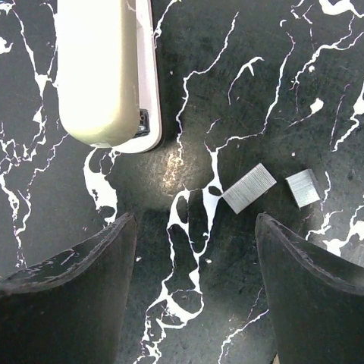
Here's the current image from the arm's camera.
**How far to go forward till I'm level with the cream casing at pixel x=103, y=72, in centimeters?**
2.3 centimeters

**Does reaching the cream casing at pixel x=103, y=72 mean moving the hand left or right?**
left

